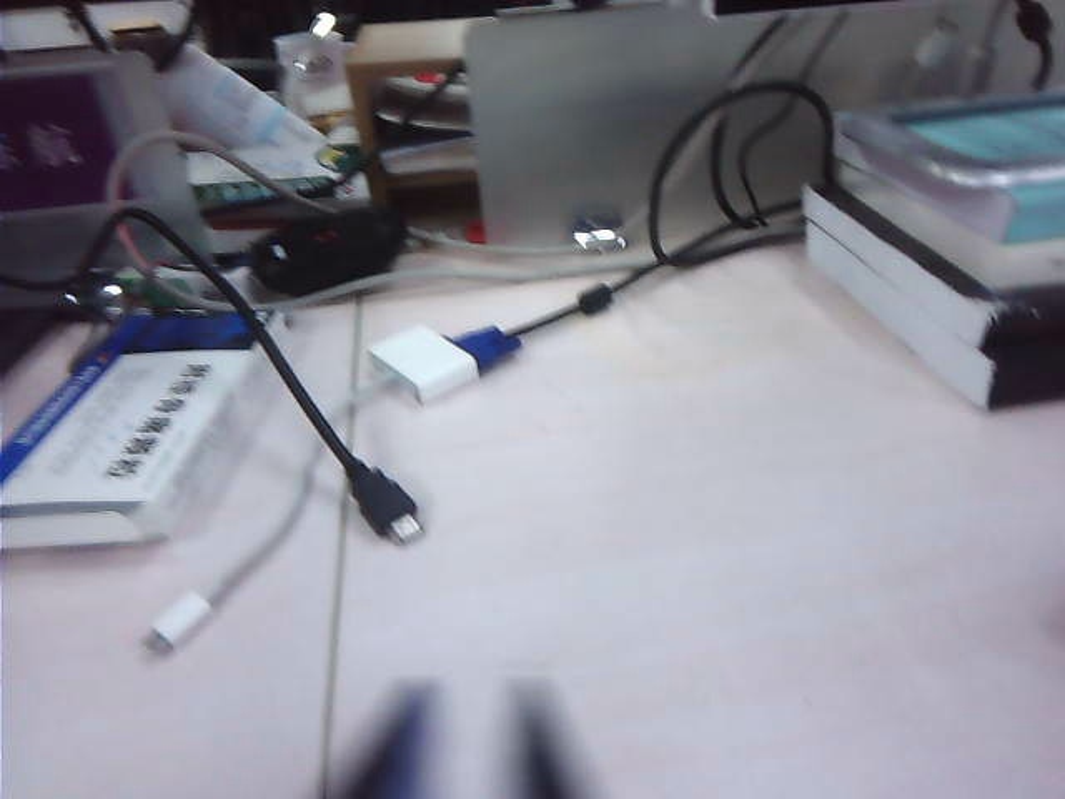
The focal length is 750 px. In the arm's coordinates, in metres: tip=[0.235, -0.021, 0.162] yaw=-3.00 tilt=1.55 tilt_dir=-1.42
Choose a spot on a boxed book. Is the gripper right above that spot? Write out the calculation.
Boxed book: pixel (125, 440)
Going straight down, the gripper lands: below the image
Offset right in the image ≈ -0.208 m
Offset up in the image ≈ 0.244 m
Image right, in the arm's axes = (cos(yaw), sin(yaw)) = (cos(-3.00), sin(-3.00)) = (-0.990, -0.141)
Image up, in the arm's axes = (-sin(yaw), cos(yaw)) = (0.141, -0.990)
Move = offset right × image right + offset up × image up = -0.208 × (-0.990, -0.141) + 0.244 × (0.141, -0.990) = (0.240, -0.212) m
Goal = tip + move = (0.235, -0.021) + (0.240, -0.212) = (0.475, -0.233) m
Length of the move = √(0.240² + (-0.212)²) = 0.320 m
Lined up (within 0.02 m)? 0.320 ≥ 0.02, so no
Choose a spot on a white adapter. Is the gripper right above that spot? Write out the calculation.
White adapter: pixel (425, 360)
Going straight down, the gripper lands: below the image
Offset right in the image ≈ -0.075 m
Offset up in the image ≈ 0.322 m
Image right, in the arm's axes = (cos(yaw), sin(yaw)) = (cos(-3.00), sin(-3.00)) = (-0.990, -0.141)
Image up, in the arm's axes = (-sin(yaw), cos(yaw)) = (0.141, -0.990)
Move = offset right × image right + offset up × image up = -0.075 × (-0.990, -0.141) + 0.322 × (0.141, -0.990) = (0.120, -0.308) m
Goal = tip + move = (0.235, -0.021) + (0.120, -0.308) = (0.355, -0.329) m
Length of the move = √(0.120² + (-0.308)²) = 0.331 m
Lined up (within 0.02 m)? 0.331 ≥ 0.02, so no
